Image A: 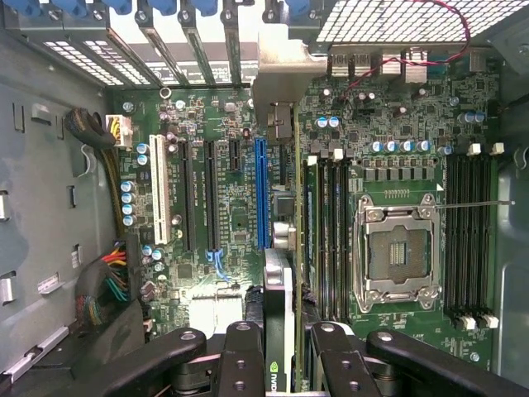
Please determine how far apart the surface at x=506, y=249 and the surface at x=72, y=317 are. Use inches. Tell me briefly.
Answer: approx 13.3 inches
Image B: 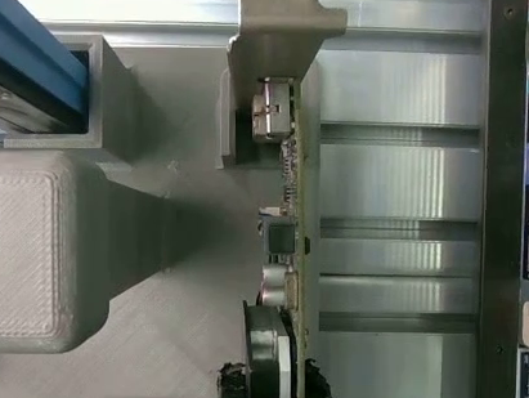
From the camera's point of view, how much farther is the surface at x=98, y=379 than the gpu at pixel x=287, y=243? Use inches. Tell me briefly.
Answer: 2.4 inches.
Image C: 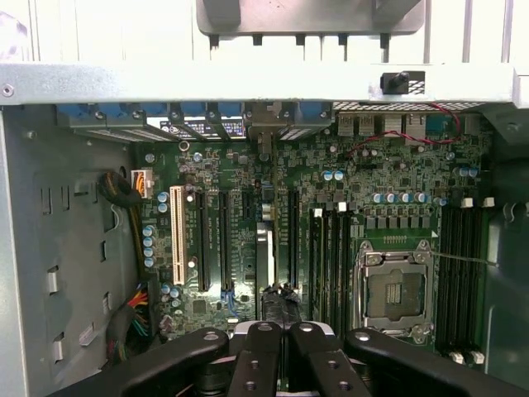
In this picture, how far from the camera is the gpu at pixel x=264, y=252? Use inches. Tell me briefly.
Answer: Approximately 9.0 inches.
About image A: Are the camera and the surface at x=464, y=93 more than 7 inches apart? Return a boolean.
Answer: true
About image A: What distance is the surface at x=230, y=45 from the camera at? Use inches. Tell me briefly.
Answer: 7.2 inches from the camera.
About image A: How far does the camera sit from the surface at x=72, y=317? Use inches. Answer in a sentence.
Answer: That's 7.8 inches.
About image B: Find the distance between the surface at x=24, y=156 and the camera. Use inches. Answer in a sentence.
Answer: It's roughly 2.7 inches from the lens.
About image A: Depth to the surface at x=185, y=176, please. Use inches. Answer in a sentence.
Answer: I'd estimate 10.4 inches.
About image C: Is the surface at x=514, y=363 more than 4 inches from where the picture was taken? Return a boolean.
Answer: true
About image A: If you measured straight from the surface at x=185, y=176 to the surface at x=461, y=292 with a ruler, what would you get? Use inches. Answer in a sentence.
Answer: I get 10.2 inches.
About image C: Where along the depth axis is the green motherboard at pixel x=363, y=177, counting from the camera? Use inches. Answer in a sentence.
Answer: The camera is 11.6 inches from the green motherboard at pixel x=363, y=177.
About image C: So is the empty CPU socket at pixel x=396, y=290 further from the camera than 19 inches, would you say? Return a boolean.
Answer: false
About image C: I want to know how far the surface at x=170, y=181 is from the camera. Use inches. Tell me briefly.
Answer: Roughly 11.3 inches from the viewpoint.
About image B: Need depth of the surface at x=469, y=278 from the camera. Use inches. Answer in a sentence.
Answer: It's 8.4 inches away.
